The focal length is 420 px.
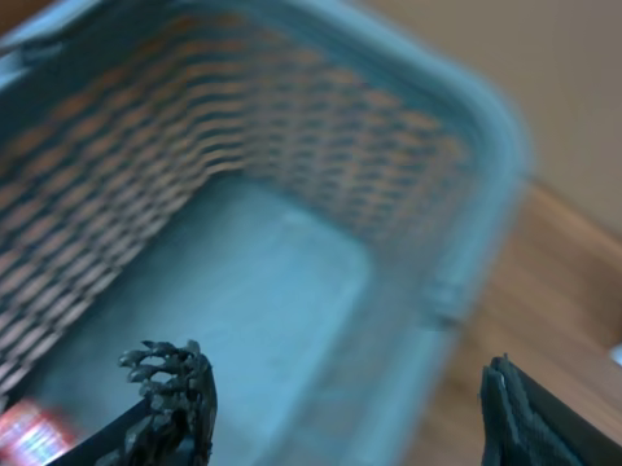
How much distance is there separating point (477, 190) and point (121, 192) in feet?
0.998

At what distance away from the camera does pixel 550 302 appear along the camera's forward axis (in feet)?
1.745

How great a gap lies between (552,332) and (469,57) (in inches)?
14.94

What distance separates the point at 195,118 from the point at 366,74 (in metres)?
0.185

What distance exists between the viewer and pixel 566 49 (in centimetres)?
45.3

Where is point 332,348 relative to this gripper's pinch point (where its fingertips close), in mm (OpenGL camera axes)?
(15, -91, -357)

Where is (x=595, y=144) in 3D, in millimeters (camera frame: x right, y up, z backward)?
(368, 115, -507)

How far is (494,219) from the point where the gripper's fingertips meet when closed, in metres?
0.180

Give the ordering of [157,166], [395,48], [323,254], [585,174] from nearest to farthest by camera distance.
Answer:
[395,48], [157,166], [323,254], [585,174]

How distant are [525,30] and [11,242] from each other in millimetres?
547

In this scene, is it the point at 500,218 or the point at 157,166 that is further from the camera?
the point at 157,166

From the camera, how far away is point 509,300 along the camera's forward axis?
52.8 centimetres

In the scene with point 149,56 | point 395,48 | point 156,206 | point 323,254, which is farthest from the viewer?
point 323,254

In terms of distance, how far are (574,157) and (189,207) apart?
50.6 cm

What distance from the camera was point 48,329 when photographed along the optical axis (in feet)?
1.331

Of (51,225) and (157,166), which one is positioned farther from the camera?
(157,166)

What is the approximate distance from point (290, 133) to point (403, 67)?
16.3 centimetres

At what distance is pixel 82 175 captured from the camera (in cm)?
34.1

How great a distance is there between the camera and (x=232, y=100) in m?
0.419

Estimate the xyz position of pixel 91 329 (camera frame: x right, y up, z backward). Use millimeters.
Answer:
(-217, -96, -438)

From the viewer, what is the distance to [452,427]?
45.6 centimetres

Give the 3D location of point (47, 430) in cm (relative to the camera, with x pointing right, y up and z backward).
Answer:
(-23.7, -17.9, -40.2)

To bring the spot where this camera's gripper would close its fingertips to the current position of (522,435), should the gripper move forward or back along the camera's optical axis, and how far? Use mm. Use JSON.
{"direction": "back", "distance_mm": 23}

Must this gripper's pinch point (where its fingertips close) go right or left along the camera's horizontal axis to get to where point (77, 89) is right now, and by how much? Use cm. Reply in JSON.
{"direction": "left", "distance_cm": 16.4}

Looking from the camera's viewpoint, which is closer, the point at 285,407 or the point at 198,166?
the point at 285,407

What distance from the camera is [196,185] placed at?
49.6 cm

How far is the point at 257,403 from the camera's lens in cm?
42.4
